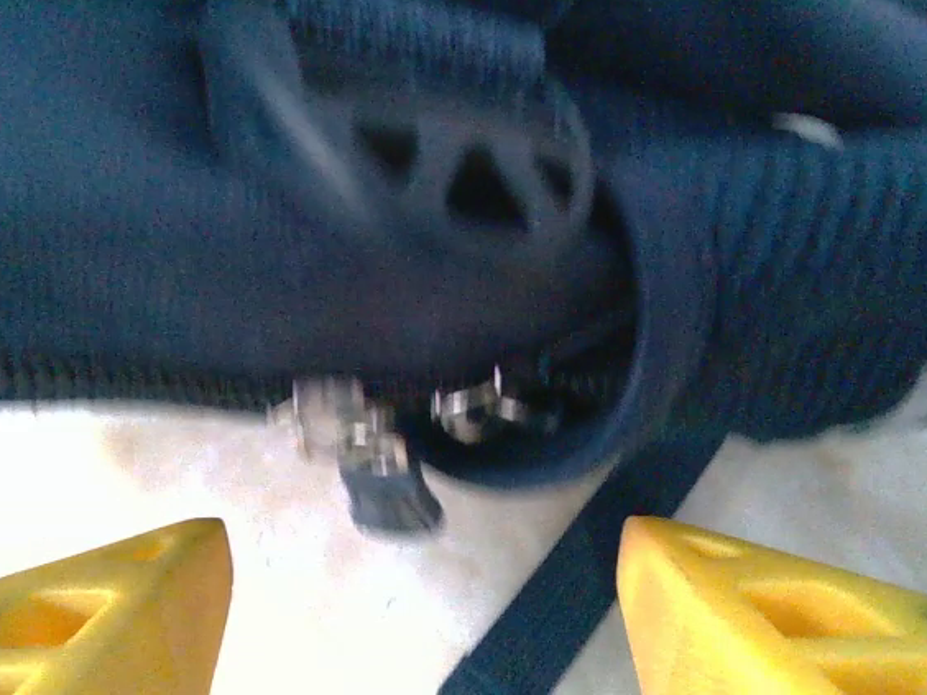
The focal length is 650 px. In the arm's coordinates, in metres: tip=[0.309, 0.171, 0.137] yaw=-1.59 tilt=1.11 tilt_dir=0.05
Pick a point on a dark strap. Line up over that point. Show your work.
Dark strap: pixel (587, 598)
Spot straight below the gripper: (476, 680)
Offset right in the image ≈ 0.036 m
Offset up in the image ≈ 0.022 m
Image right, in the arm's axes = (cos(yaw), sin(yaw)) = (cos(-1.59), sin(-1.59)) = (-0.019, -1.000)
Image up, in the arm's axes = (-sin(yaw), cos(yaw)) = (1.000, -0.019)
Move = offset right * image right + offset up * image up = 0.036 * (-0.019, -1.000) + 0.022 * (1.000, -0.019) = (0.021, -0.036) m
New position = tip + move = (0.309, 0.171) + (0.021, -0.036) = (0.330, 0.135) m
Length of the move = sqrt(0.021^2 + (-0.036)^2) = 0.042 m
Lined up before moving (within 0.02 m)? 0.042 >= 0.02, so no
